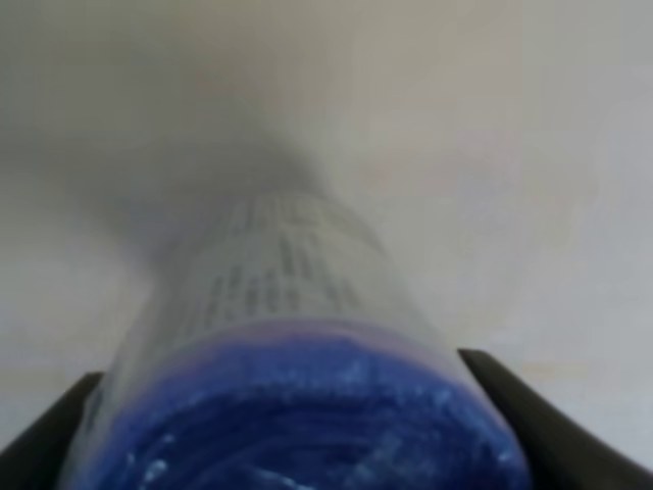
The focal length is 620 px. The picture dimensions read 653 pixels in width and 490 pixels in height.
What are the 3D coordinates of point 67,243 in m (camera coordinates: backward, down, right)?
(-0.208, -0.005, -0.087)

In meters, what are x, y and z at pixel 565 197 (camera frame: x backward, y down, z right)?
(-0.217, -0.021, 0.080)

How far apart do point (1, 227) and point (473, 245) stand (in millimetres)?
157

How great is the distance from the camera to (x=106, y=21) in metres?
0.191

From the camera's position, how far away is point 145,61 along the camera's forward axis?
195mm

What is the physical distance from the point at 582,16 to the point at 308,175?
10.1 cm

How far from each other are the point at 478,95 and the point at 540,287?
0.072 metres

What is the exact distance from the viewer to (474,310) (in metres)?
0.225

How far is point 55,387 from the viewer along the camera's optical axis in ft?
0.723

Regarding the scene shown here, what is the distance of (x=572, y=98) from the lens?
0.685 feet

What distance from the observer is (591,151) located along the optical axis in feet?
0.702

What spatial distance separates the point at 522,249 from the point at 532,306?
0.072 ft

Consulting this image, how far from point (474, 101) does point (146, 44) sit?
10.6cm

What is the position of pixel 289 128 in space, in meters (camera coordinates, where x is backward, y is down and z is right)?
(-0.204, -0.042, -0.014)

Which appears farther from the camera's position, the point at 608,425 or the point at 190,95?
the point at 608,425

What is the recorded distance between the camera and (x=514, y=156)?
0.696 feet

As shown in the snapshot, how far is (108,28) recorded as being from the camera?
0.192 meters

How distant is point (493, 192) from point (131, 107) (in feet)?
0.401

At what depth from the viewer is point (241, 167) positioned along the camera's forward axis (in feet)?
0.676
